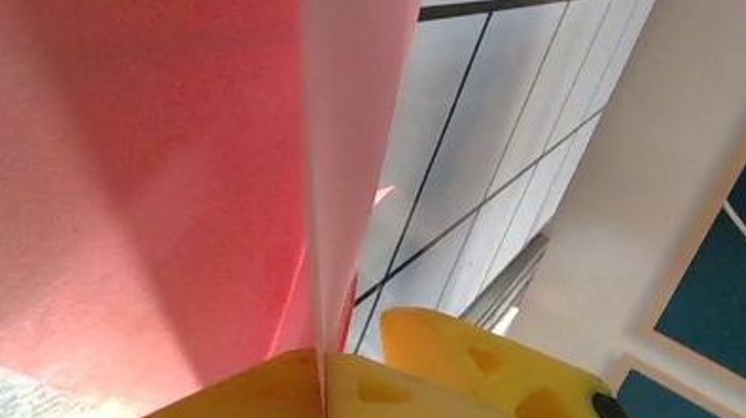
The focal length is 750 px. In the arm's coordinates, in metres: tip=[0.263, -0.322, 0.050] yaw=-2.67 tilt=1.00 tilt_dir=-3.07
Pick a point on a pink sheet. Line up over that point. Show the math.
Pink sheet: at (122, 156)
Spot straight below the gripper: (104, 244)
Offset right in the picture ≈ 0.008 m
Offset up in the picture ≈ 0.013 m
Picture right, in the arm's axes = (cos(yaw), sin(yaw)) = (cos(-2.67), sin(-2.67)) = (-0.891, -0.454)
Picture up, in the arm's axes = (-sin(yaw), cos(yaw)) = (0.454, -0.891)
Move = offset right · picture right + offset up · picture up = 0.008 · (-0.891, -0.454) + 0.013 · (0.454, -0.891) = (-0.001, -0.015) m
Goal = tip + move = (0.263, -0.322) + (-0.001, -0.015) = (0.262, -0.337) m
Length of the move = √((-0.001)² + (-0.015)²) = 0.015 m
Lined up to begin with (within 0.02 m)? 0.015 < 0.02, so yes
